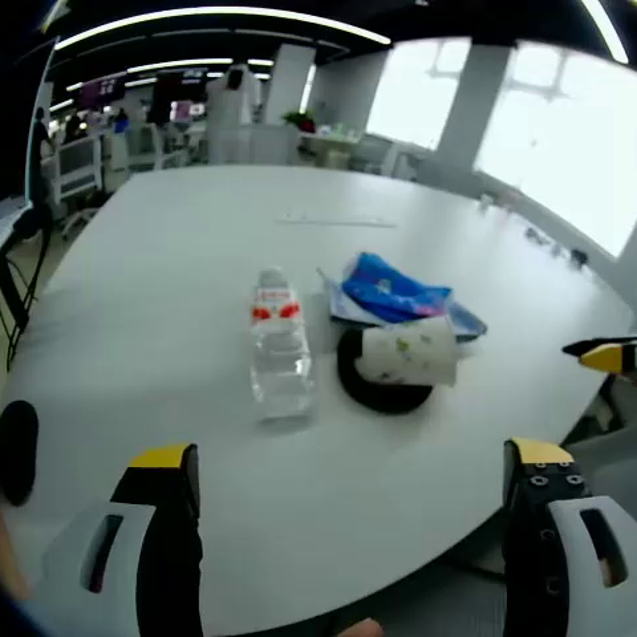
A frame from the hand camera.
Give me the width of the paper cup, please. (Unit: m) Tell me briefly.
Answer:
The paper cup is approximately 0.054 m in width.
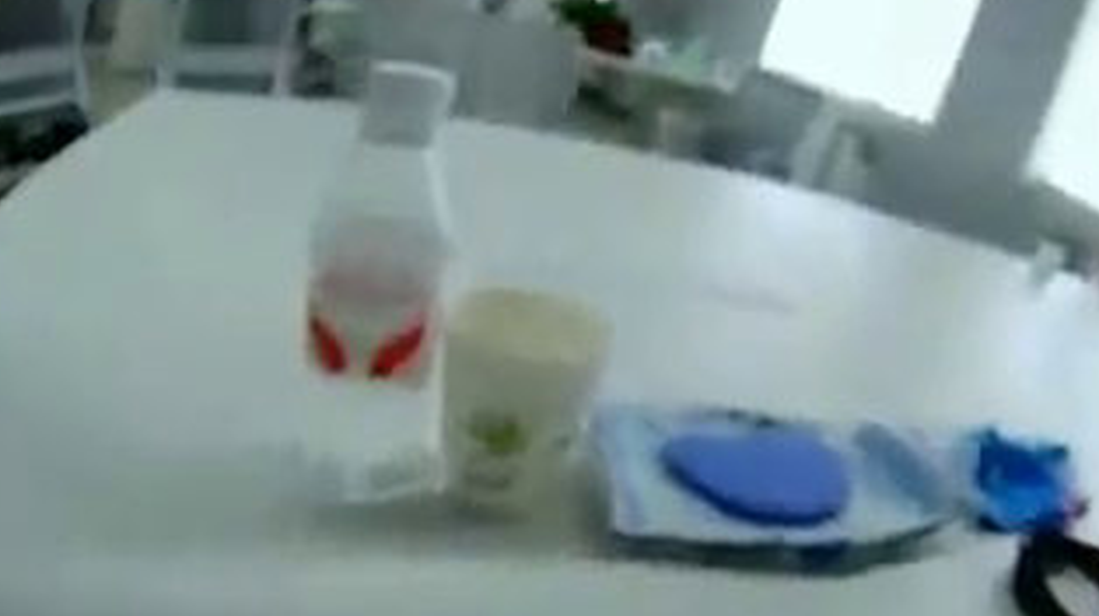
Give me the width of the cup at pixel (523, 358), please. (Unit: m) Tell me briefly.
Answer:
The cup at pixel (523, 358) is approximately 0.059 m in width.
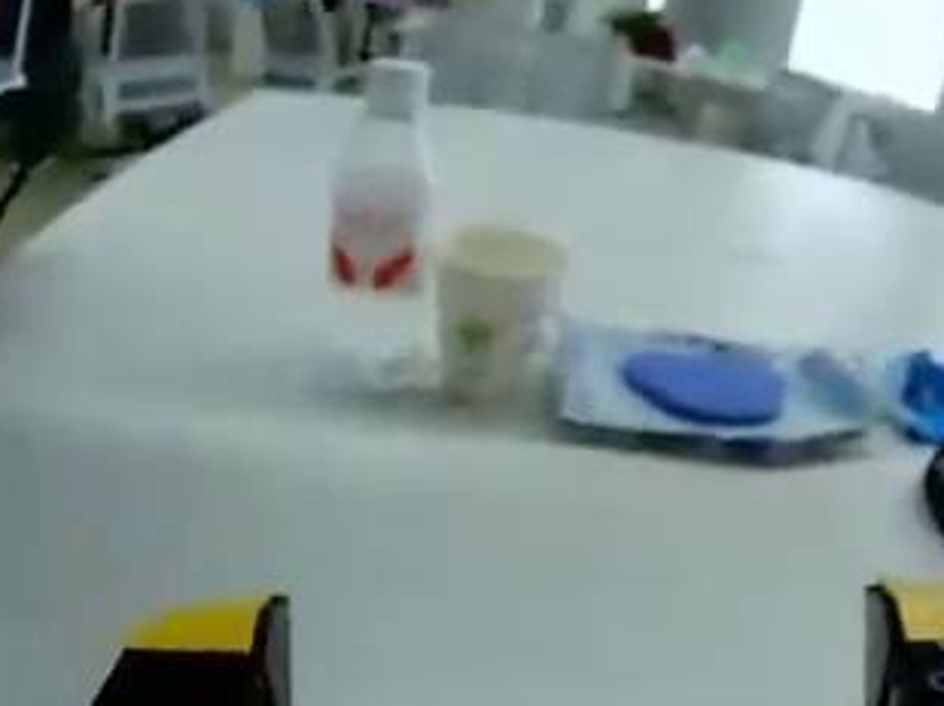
Give me the width of the bottle, please. (Unit: m) Tell me briefly.
Answer:
The bottle is approximately 0.048 m in width.
